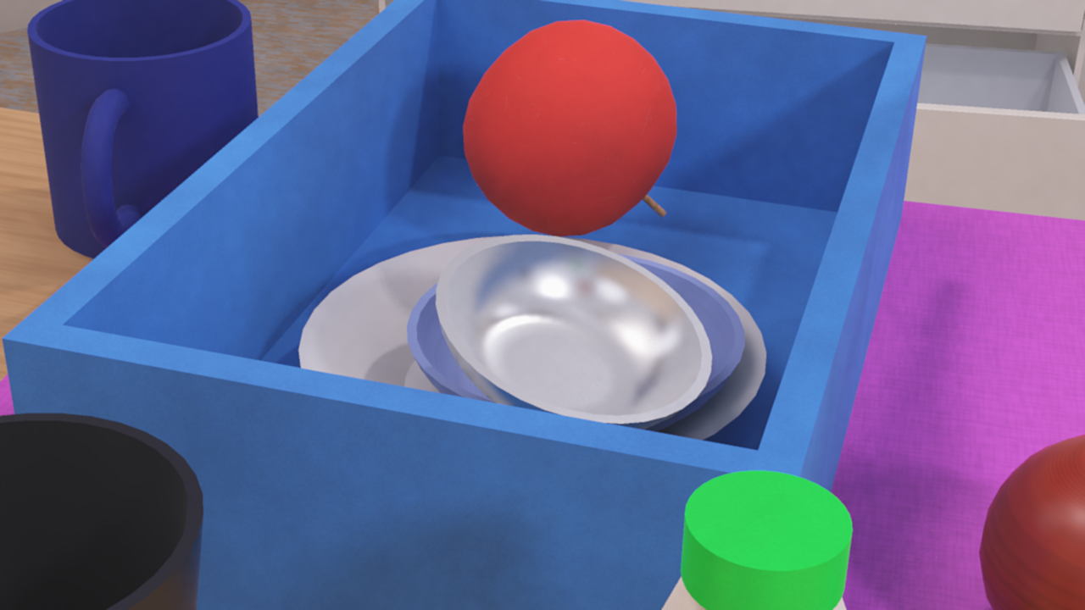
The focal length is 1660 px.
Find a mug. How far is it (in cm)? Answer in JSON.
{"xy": [135, 104], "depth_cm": 57.8}
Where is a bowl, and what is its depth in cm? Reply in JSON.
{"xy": [571, 331], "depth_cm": 48.8}
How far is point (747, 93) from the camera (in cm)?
63.8
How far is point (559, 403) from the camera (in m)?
0.462
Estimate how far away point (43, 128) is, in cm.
60.3
